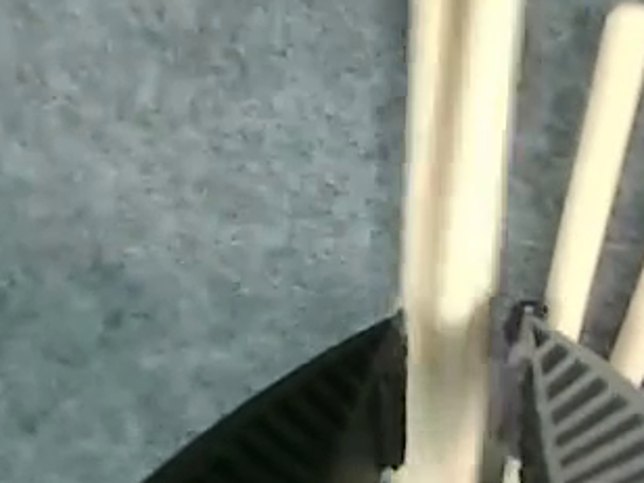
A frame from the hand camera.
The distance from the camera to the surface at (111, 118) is 0.123 metres.
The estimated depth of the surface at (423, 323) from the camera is 0.128 metres.
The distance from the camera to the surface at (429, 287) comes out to 0.127 metres.
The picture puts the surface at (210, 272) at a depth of 0.133 metres.
